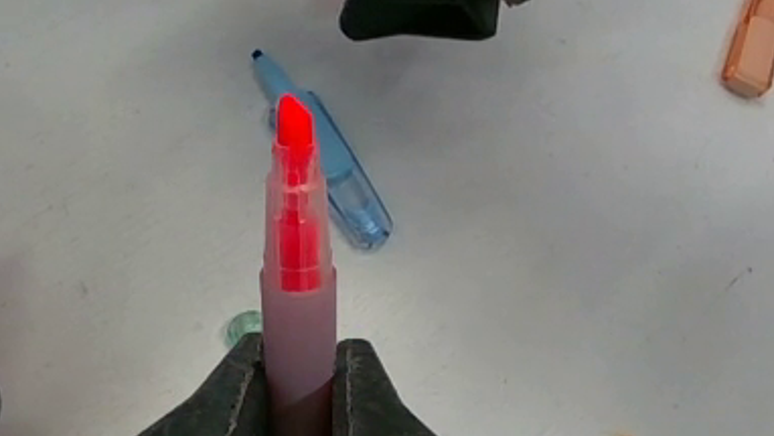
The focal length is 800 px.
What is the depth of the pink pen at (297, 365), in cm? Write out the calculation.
True span ~ 1.0 cm
Opposite edges: (264, 365), (333, 365)
Apparent span = 333 - 264 = 69 px
Distance from the camera = focal length * true span / apparent span = 800 * 1.0 / 69 = 11.6 cm
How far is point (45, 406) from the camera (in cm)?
33.2
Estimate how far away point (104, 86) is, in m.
0.385
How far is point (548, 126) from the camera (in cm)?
42.2
